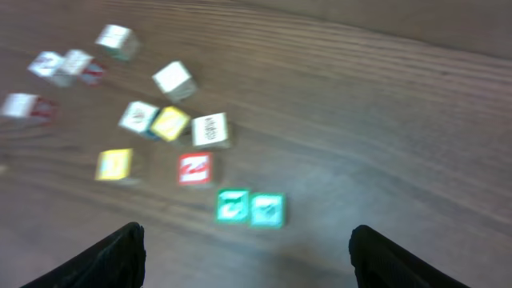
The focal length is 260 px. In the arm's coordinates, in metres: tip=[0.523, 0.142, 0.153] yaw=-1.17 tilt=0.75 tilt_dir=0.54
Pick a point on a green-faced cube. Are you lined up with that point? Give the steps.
Green-faced cube: at (267, 203)
Spot straight below the gripper: (275, 231)
Gap right in the image ~ -0.005 m
Gap up in the image ~ 0.024 m
Image right, in the arm's axes = (cos(yaw), sin(yaw)) = (cos(-1.17), sin(-1.17)) = (0.390, -0.921)
Image up, in the arm's axes = (-sin(yaw), cos(yaw)) = (0.921, 0.390)
Move = gap right * image right + gap up * image up = -0.005 * (0.390, -0.921) + 0.024 * (0.921, 0.390) = (0.020, 0.014) m
Goal = tip + move = (0.523, 0.142) + (0.020, 0.014) = (0.543, 0.156) m
Length of the move = sqrt(0.020**2 + 0.014**2) = 0.024 m
Lined up (within 0.02 m)? 0.024 >= 0.02, so no
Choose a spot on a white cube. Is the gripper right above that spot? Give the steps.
White cube: at (210, 127)
Spot straight below the gripper: (275, 231)
Gap right in the image ~ -0.061 m
Gap up in the image ~ 0.099 m
Image right, in the arm's axes = (cos(yaw), sin(yaw)) = (cos(-1.17), sin(-1.17)) = (0.390, -0.921)
Image up, in the arm's axes = (-sin(yaw), cos(yaw)) = (0.921, 0.390)
Move = gap right * image right + gap up * image up = -0.061 * (0.390, -0.921) + 0.099 * (0.921, 0.390) = (0.067, 0.095) m
Goal = tip + move = (0.523, 0.142) + (0.067, 0.095) = (0.590, 0.237) m
Length of the move = sqrt(0.067**2 + 0.095**2) = 0.116 m
Lined up (within 0.02 m)? 0.116 >= 0.02, so no
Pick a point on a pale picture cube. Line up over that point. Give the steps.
Pale picture cube: at (173, 79)
Spot straight below the gripper: (275, 231)
Gap right in the image ~ -0.108 m
Gap up in the image ~ 0.159 m
Image right, in the arm's axes = (cos(yaw), sin(yaw)) = (cos(-1.17), sin(-1.17)) = (0.390, -0.921)
Image up, in the arm's axes = (-sin(yaw), cos(yaw)) = (0.921, 0.390)
Move = gap right * image right + gap up * image up = -0.108 * (0.390, -0.921) + 0.159 * (0.921, 0.390) = (0.104, 0.161) m
Goal = tip + move = (0.523, 0.142) + (0.104, 0.161) = (0.627, 0.303) m
Length of the move = sqrt(0.104**2 + 0.161**2) = 0.192 m
Already lined up (within 0.02 m)? 0.192 >= 0.02, so no
